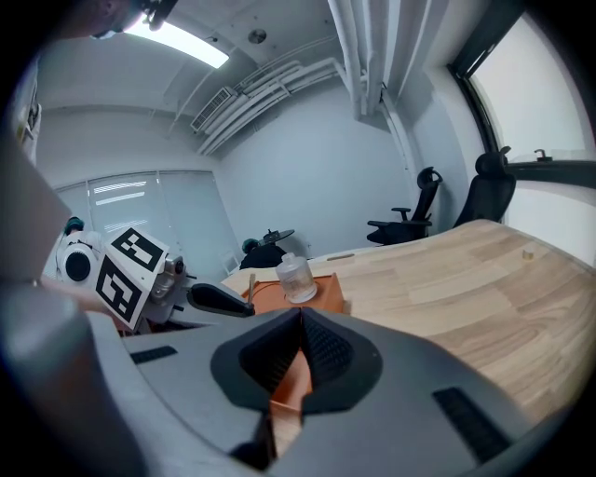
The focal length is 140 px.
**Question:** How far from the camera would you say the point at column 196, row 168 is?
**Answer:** 6.8 feet

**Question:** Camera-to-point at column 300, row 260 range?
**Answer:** 0.9 feet

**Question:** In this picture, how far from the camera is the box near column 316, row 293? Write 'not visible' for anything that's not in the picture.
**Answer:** 0.9 feet

